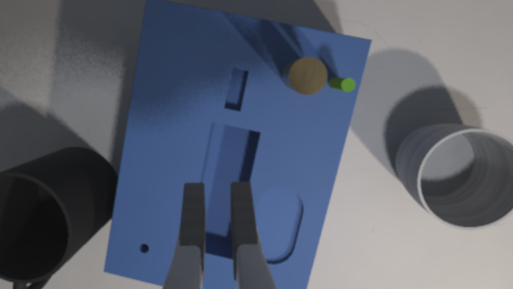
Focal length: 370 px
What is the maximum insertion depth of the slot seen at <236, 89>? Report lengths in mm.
10 millimetres
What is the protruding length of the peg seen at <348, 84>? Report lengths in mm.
40 millimetres
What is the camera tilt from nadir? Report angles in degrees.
11 deg
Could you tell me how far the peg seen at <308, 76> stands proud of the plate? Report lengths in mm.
63 millimetres
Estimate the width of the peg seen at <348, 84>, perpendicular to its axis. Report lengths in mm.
8 millimetres
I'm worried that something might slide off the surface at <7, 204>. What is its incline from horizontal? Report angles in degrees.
90 deg
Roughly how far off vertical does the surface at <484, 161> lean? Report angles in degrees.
9 deg
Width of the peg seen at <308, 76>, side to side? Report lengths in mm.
20 millimetres
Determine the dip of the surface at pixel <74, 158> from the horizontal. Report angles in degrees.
90 deg
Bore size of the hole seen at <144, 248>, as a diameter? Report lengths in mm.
8 millimetres
